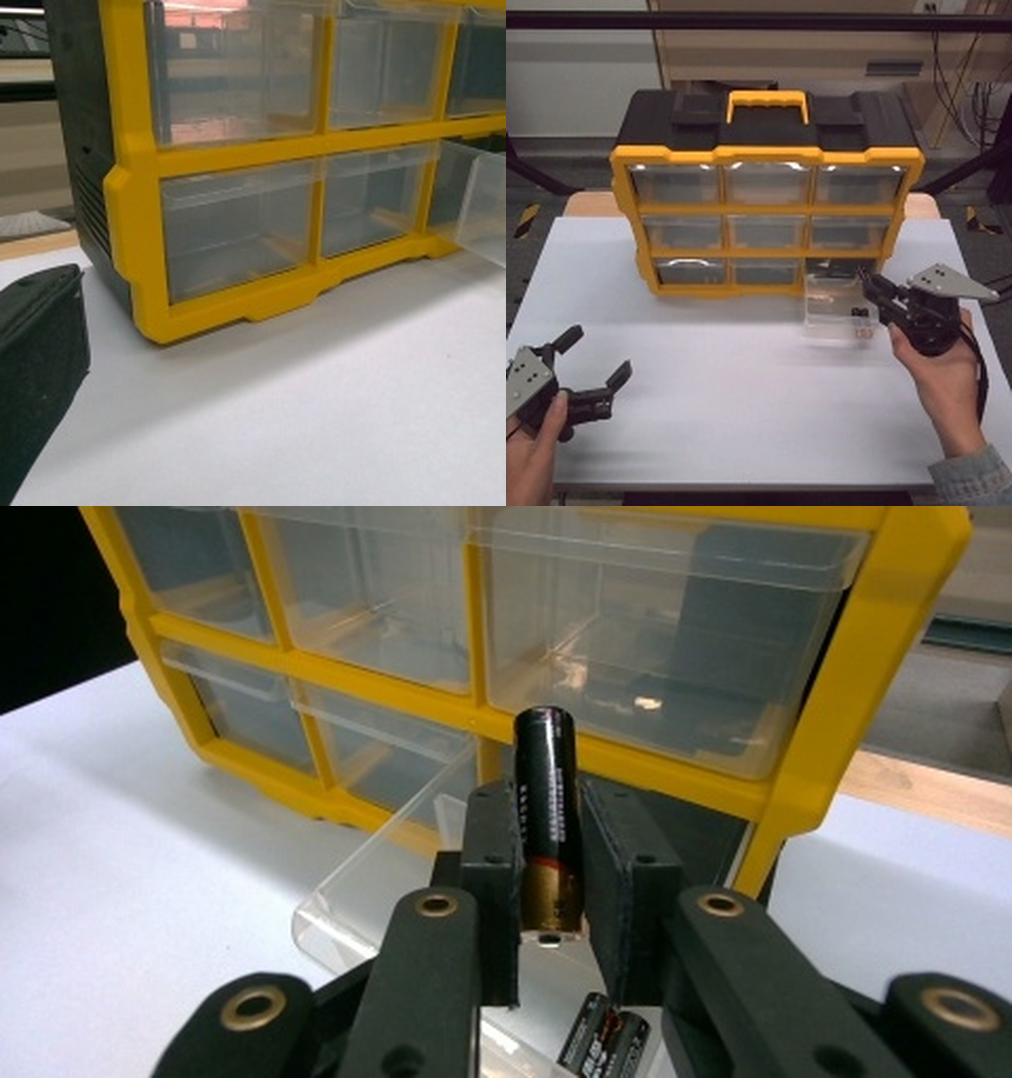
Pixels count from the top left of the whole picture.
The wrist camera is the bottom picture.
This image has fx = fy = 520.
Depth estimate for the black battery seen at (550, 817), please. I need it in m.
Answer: 0.085 metres.
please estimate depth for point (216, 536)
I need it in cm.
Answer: 25.1 centimetres.
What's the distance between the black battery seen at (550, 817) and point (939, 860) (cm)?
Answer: 33.0 centimetres.
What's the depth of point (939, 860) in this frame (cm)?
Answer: 30.2 centimetres.
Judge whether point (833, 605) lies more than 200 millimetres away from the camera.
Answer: No.
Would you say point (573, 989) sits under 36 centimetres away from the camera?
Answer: Yes.
